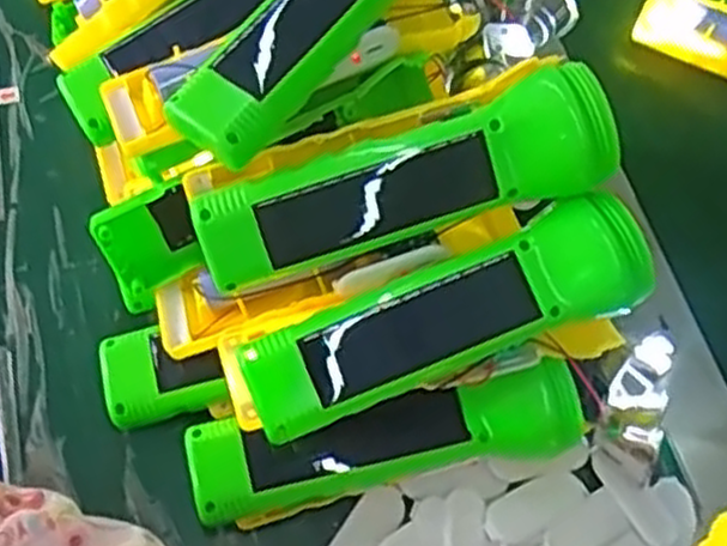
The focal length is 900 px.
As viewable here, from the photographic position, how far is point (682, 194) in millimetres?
507

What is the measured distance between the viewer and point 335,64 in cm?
36.6

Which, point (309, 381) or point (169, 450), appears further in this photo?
point (169, 450)

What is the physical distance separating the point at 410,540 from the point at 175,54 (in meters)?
0.23

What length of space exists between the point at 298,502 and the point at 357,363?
0.07 m

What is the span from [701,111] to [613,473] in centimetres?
22.9

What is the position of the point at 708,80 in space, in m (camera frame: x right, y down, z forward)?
(0.202, -0.114, 0.548)

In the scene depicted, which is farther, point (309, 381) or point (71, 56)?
point (71, 56)

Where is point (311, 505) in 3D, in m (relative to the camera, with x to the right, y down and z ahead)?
(-0.023, 0.099, 0.395)

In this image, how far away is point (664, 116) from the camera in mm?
534

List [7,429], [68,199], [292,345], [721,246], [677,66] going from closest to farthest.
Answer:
[292,345] → [7,429] → [68,199] → [721,246] → [677,66]

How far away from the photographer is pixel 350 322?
0.36 metres

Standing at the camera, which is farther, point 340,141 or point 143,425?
point 143,425

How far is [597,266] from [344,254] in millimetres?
99

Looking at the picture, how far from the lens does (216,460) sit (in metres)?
0.38

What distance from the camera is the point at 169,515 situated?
400 mm

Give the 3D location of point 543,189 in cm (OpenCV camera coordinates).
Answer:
(6.9, -3.3, 35.8)

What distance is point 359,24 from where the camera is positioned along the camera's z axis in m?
0.36

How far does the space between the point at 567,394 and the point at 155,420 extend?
17.8 centimetres

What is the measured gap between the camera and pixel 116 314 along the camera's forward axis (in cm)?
43.1

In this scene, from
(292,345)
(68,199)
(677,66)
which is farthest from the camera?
(677,66)

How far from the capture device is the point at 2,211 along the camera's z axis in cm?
44.5

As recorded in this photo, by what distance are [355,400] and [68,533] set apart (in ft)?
0.38
